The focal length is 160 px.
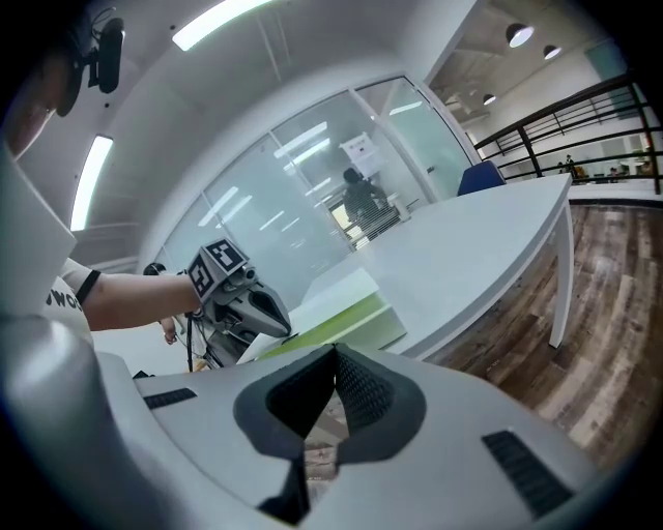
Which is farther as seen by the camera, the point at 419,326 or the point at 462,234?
the point at 462,234

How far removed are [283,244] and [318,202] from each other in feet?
1.921

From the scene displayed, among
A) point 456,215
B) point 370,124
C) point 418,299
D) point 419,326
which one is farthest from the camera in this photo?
point 370,124

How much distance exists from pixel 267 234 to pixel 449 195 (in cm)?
216.8

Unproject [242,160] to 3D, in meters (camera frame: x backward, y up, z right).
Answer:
(-1.423, 1.198, -1.034)

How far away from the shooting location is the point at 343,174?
149.2 centimetres

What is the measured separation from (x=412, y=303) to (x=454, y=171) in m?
2.212

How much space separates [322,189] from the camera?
152.3 centimetres

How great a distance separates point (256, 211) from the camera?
1553mm

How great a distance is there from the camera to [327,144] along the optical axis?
55.72 inches

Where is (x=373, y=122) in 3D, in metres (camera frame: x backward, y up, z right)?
(-1.361, 1.617, 0.434)

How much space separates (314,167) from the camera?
1.470 meters

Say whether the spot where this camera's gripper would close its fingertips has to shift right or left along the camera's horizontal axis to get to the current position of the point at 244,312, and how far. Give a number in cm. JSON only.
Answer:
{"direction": "left", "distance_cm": 12.6}

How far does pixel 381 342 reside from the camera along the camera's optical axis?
0.209 m

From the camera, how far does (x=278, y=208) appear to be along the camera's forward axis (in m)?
1.555

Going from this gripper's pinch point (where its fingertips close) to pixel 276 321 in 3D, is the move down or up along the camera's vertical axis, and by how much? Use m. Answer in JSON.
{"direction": "down", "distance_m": 0.032}

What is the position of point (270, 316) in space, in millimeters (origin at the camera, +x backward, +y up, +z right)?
(-233, -79, -101)

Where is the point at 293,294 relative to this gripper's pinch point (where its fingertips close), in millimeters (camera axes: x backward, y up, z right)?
(-1650, -266, -464)

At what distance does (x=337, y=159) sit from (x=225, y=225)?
1444 mm

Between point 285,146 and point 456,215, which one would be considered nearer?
point 456,215

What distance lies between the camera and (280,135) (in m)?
1.374

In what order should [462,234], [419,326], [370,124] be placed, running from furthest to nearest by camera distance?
1. [370,124]
2. [462,234]
3. [419,326]

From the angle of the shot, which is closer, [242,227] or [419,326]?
[419,326]

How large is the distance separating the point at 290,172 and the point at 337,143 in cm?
58.8

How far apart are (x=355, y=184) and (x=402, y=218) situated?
2.723 ft

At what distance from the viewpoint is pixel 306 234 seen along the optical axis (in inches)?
63.76

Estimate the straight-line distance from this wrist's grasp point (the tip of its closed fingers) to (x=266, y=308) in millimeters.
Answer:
192
